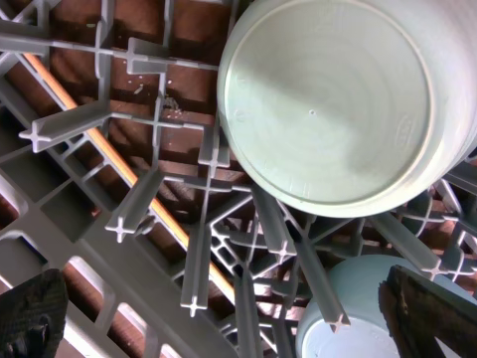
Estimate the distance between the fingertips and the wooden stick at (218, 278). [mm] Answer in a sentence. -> The wooden stick at (218, 278) is located 152mm from the end effector's fingertips.
